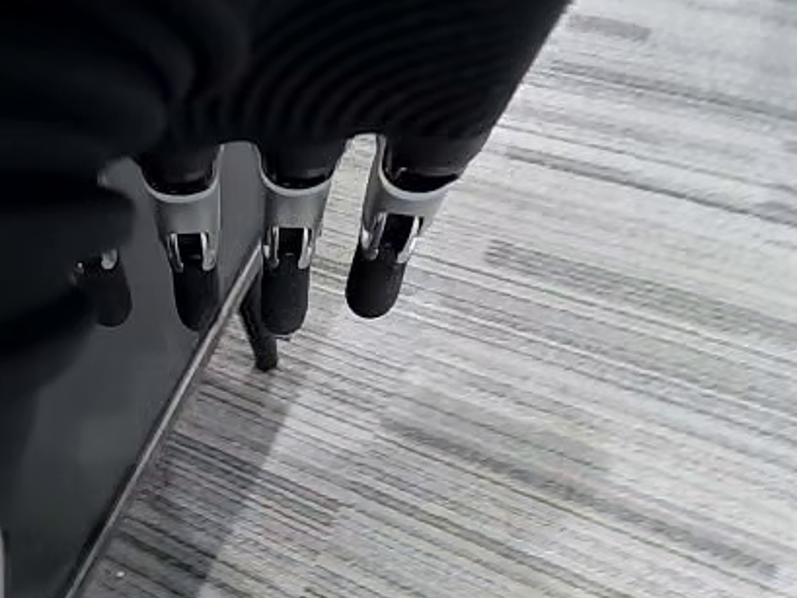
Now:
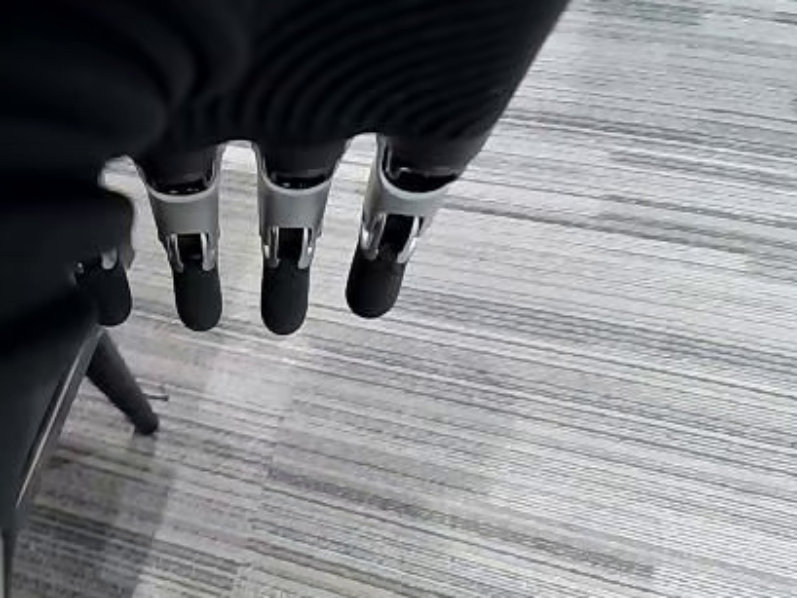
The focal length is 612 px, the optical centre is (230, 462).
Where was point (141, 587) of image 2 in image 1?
[244, 511]
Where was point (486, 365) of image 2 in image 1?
[624, 342]
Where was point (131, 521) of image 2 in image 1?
[241, 449]
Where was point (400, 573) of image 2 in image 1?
[505, 536]
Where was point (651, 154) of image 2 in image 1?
out of view
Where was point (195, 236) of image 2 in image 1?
on the gripper
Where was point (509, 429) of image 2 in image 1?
[640, 409]
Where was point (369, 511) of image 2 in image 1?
[480, 471]
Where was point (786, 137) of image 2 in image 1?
out of view
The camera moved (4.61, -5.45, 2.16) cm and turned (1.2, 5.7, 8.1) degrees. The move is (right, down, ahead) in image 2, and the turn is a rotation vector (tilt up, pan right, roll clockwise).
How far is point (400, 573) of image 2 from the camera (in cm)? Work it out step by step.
Match in image 1: (505, 536)
Lens distortion: small
Without the rotation = (505, 536) rotated by (-1.2, -5.7, -8.1) degrees = (444, 512)
Shift in y = 512 − 573 = -61 px
Pixels from centre = 512 − 462 = 50 px
Depth = (focal length × move down − pixels from centre × move ahead) / shift = (612 × (-5.45) − 50 × 2.16) / (-61) = (-3335.4 − 108) / (-61) = -3443.4 / (-61) = 56.4 cm
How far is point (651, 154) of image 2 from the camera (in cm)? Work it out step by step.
Match in image 1: out of view, so can't triangulate
Depth ≈ 64.1 cm
